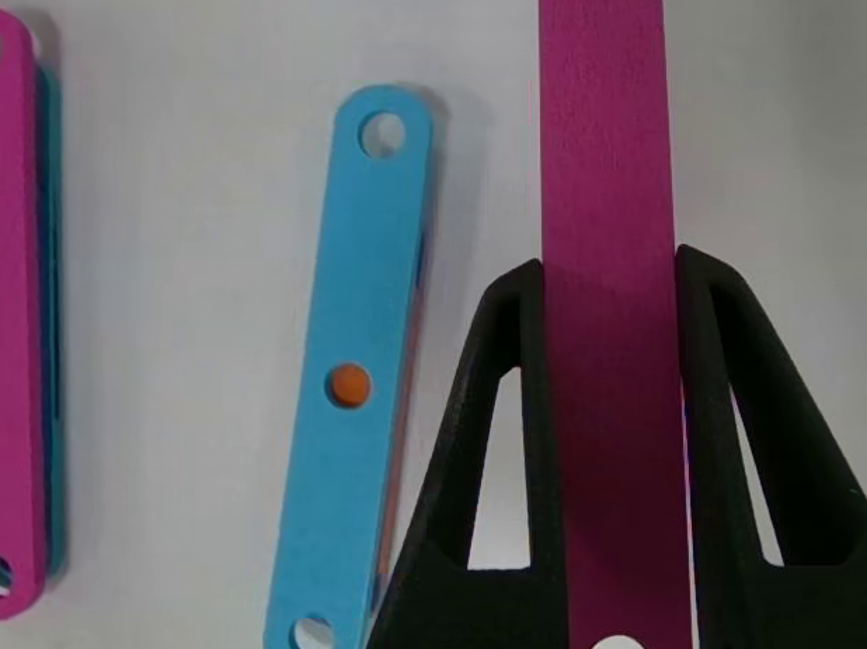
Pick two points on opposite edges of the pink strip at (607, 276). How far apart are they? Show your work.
Physical size ≈ 1.8 cm
Edge pixels: (544, 280), (673, 273)
Apparent size = √((673 − 544)² + (280 − 273)²) = 129 px
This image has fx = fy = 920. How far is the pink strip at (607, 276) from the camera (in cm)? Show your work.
Distance from the camera = focal length × physical size / apparent size = 920 × 1.8 / 129 = 12.8 cm
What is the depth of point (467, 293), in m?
0.189
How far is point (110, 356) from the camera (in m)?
0.200
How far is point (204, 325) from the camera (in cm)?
19.7
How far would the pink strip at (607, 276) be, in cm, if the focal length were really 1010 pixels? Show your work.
Distance from the camera = focal length × physical size / apparent size = 1010 × 1.8 / 129 = 14.1 cm
